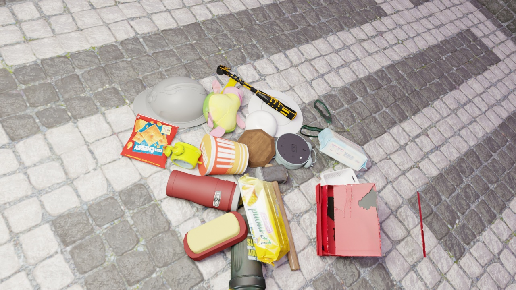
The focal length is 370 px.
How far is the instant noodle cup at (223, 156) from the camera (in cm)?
110.9
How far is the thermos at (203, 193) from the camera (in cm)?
104.1
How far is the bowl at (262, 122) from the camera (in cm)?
124.2
